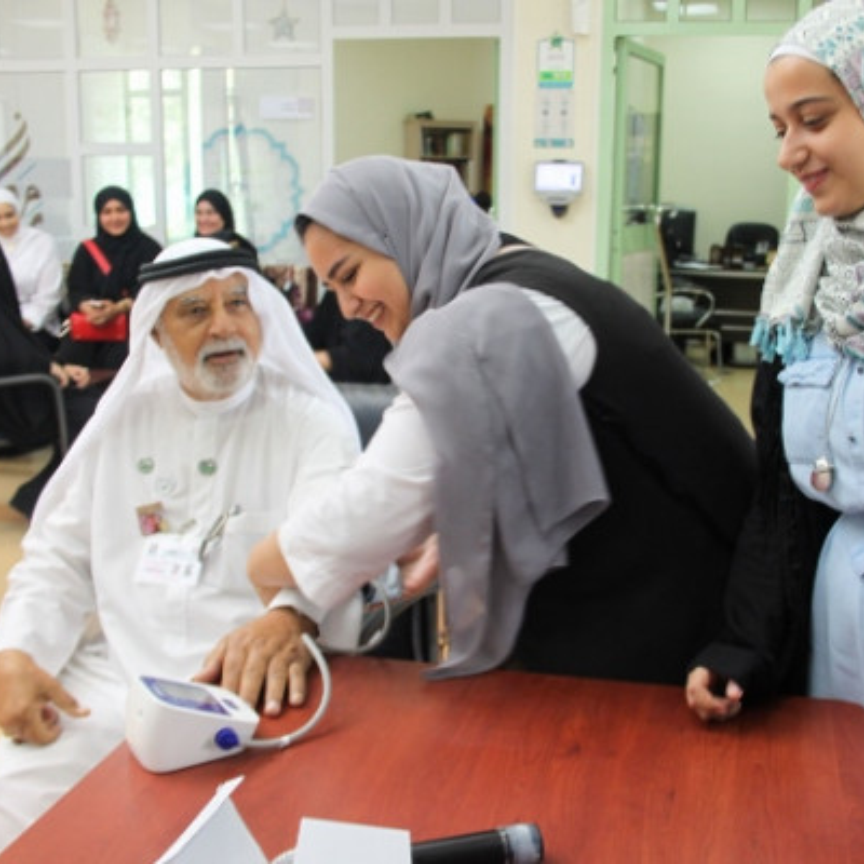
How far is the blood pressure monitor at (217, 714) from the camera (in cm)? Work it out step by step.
Endpoints: (125, 734), (331, 681)
Physical size ≈ 23.4 cm
Apparent size = √((331 − 125)² + (734 − 681)²) = 213 px
Focal length ≈ 1090 px
Distance from the camera = focal length × physical size / apparent size = 1090 × 23.4 / 213 = 119.7 cm
